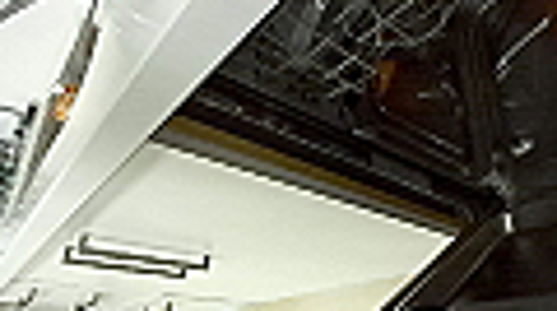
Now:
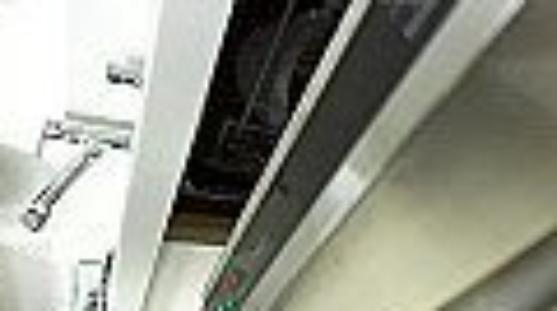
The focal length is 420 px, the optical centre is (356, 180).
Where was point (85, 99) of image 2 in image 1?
out of view
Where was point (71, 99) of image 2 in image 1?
out of view
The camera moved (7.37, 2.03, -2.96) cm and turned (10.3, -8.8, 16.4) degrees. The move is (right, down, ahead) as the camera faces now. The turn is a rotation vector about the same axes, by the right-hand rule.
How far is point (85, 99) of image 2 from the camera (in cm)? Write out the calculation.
Same point in image 1: out of view, so can't triangulate
Depth ≈ 95.5 cm
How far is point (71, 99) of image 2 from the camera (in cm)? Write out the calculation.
Same point in image 1: out of view, so can't triangulate
Depth ≈ 94.7 cm
